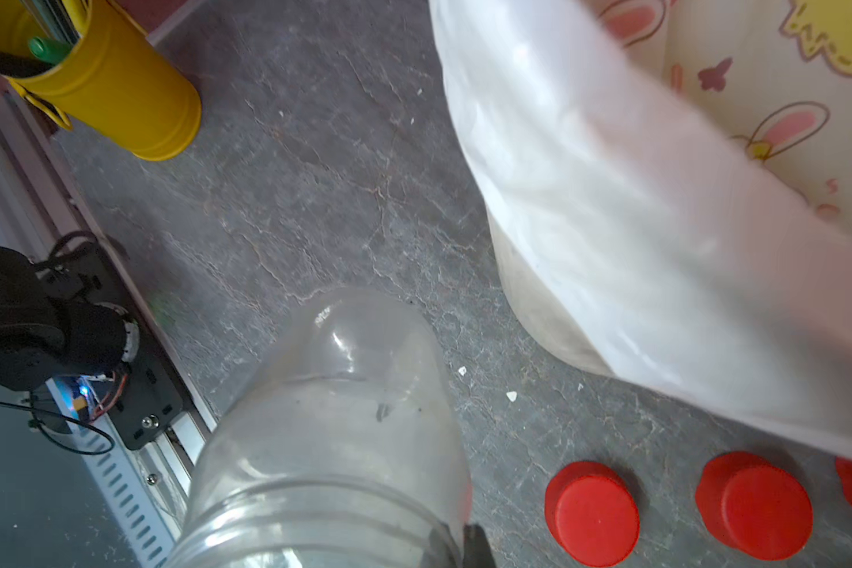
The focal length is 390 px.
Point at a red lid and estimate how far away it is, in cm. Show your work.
Pixel: (590, 502)
Endpoints: (561, 545), (624, 484)
Size in the image = √((624 − 561)² + (545 − 484)²) = 88 px
Physical size ≈ 6.6 cm
Distance from the camera = focal length × physical size / size in the image = 390 × 6.6 / 88 = 29.2 cm
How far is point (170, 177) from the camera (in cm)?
40.6
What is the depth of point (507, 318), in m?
0.354
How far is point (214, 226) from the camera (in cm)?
39.4
